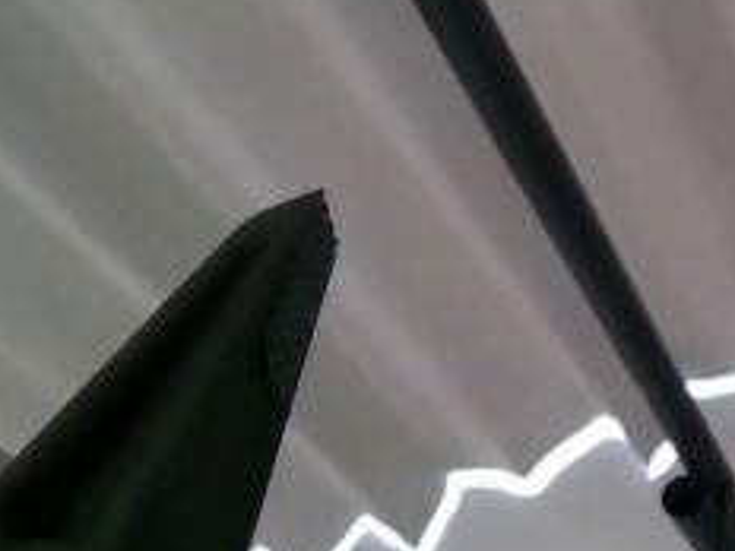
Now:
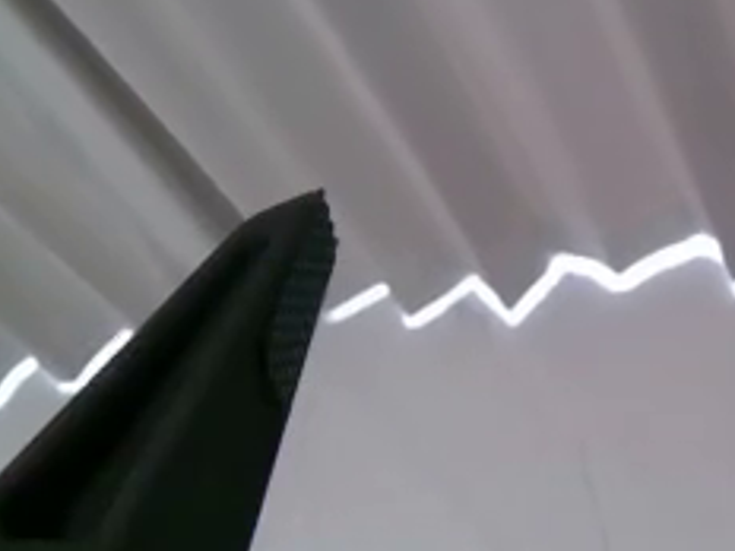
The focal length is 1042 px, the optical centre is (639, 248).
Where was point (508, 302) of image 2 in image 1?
[409, 535]
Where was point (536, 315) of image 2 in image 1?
[443, 543]
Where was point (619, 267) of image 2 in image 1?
[523, 470]
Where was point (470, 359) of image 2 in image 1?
out of view
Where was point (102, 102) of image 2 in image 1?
out of view
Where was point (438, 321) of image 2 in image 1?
out of view
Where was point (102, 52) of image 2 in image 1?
out of view
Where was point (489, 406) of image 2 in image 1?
out of view
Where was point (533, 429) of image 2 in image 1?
out of view
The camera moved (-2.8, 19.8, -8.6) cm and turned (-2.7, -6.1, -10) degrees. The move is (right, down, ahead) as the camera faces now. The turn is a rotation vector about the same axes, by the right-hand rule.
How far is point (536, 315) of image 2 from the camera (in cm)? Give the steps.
Same point in image 1: (443, 543)
Lens distortion: small
Without the rotation = (443, 543) rotated by (2.7, 6.1, 10) degrees = (515, 459)
Disparity in y = 459 - 315 = 144 px
Pixels from centre = 459 - 248 = 211 px
Depth = (focal length * move down - pixels from centre * move ahead) / disparity = (1042 * 19.8 - 211 * (-8.6)) / 144 = (20631.6 - (-1814.6)) / 144 = 22446.2 / 144 = 155.9 cm
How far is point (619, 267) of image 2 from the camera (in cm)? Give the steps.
Same point in image 1: (523, 470)
Lens distortion: small
Without the rotation = (523, 470) rotated by (2.7, 6.1, 10) degrees = (603, 404)
Disparity in y = 404 - 267 = 137 px
Pixels from centre = 404 - 248 = 156 px
Depth = (focal length * move down - pixels from centre * move ahead) / disparity = (1042 * 19.8 - 156 * (-8.6)) / 137 = (20631.6 - (-1341.6)) / 137 = 21973.2 / 137 = 160.4 cm
